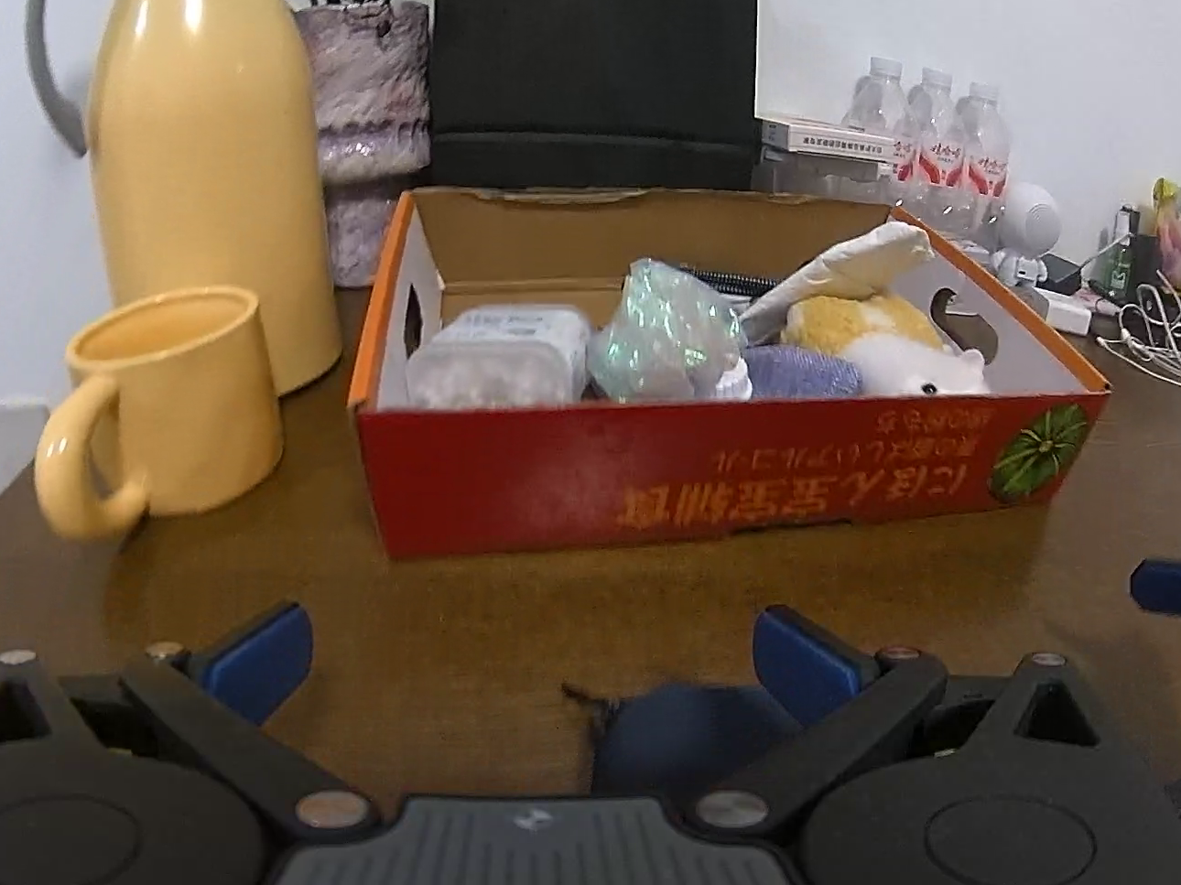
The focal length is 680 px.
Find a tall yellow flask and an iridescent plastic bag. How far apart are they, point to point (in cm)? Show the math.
Tall yellow flask: pixel (195, 129), depth ≈ 28.3 cm
Iridescent plastic bag: pixel (673, 336), depth ≈ 26.2 cm
Difference across the image ≈ 25.3 cm
Depth difference = 28.3 − 26.2 = 2.1 cm
Distance = √(difference across the image² + depth difference²) = √(25.3² + 2.1²) = 25.4 cm
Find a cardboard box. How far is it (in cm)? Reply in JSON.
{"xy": [602, 472], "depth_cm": 22.8}
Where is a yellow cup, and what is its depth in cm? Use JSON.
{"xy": [169, 410], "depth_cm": 24.9}
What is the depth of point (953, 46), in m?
0.514
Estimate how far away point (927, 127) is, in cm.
53.6
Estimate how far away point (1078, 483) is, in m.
0.288
